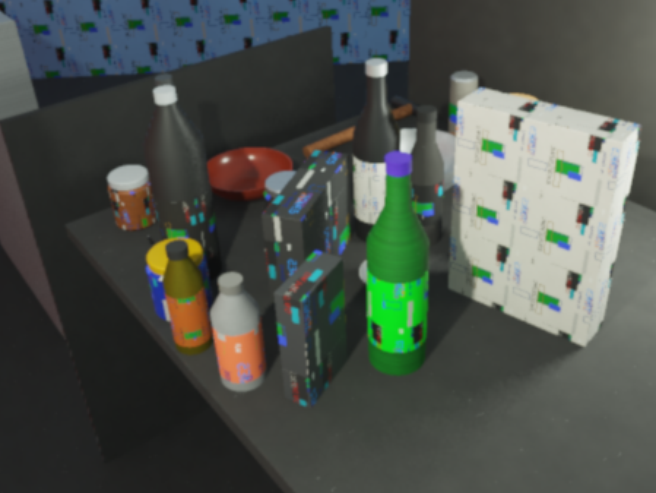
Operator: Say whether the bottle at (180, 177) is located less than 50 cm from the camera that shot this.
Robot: no
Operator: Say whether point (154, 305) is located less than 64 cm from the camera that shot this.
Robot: no
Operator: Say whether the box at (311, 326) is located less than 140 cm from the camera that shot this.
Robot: yes
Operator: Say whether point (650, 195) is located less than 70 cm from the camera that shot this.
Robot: no
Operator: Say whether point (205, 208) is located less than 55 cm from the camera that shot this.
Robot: no
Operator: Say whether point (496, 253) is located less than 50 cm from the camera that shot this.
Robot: no
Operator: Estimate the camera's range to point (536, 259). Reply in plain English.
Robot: In camera coordinates, point (536, 259) has a depth of 98.3 cm.
